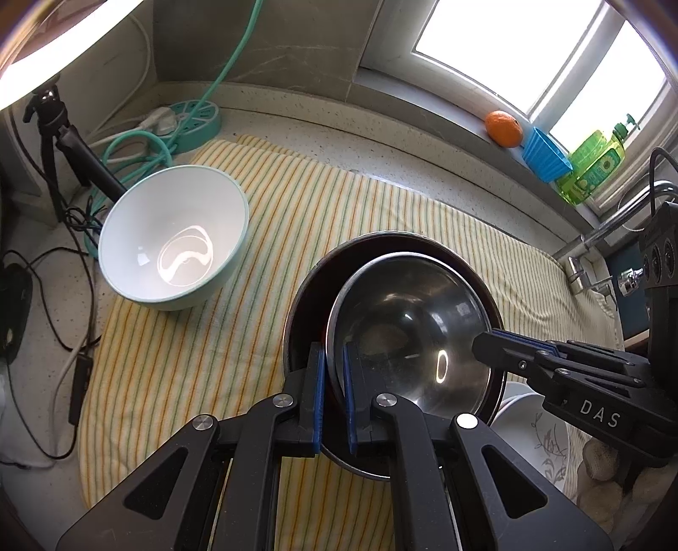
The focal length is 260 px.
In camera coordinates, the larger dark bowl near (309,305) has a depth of 13 centimeters.
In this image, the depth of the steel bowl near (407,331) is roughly 17 centimeters.
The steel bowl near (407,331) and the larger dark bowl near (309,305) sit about 7 centimeters from each other.
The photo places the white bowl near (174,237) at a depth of 17 centimeters.
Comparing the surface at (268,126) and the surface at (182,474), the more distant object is the surface at (268,126).
